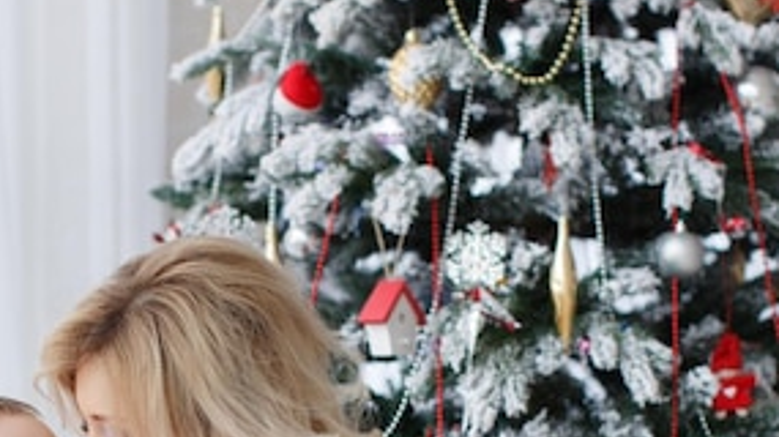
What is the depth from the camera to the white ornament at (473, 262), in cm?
266.2
